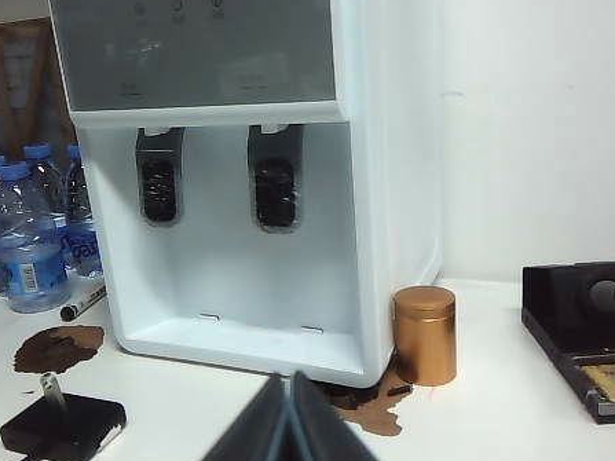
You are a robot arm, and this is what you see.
**Question:** I want to know how far the surface at (508,251) is from the camera. Tell me briefly.
**Answer:** The camera is 65.5 centimeters from the surface at (508,251).

**Question:** I want to know how far the surface at (544,362) is from the camera. Tell me briefly.
**Answer:** The camera is 50.9 centimeters from the surface at (544,362).

**Question:** I want to know how far the surface at (47,441) is from the camera. Tell me briefly.
**Answer:** The camera is 42.3 centimeters from the surface at (47,441).

**Question:** I want to know how far the surface at (570,46) is from the camera. Tell me briefly.
**Answer:** The camera is 57.7 centimeters from the surface at (570,46).

**Question:** I want to know how far the surface at (369,14) is from the camera. Tell me briefly.
**Answer:** The camera is 40.5 centimeters from the surface at (369,14).

**Question:** I want to know how far the surface at (66,304) is from the camera. Tell me briefly.
**Answer:** The camera is 69.5 centimeters from the surface at (66,304).

**Question:** Let me check the distance from the surface at (172,317) to the surface at (66,304). Tell me briefly.
**Answer:** Best guess: 17.7 centimeters.

**Question:** So how far away from us is the surface at (172,317) in this picture? Tell me briefly.
**Answer:** About 59.0 centimeters.

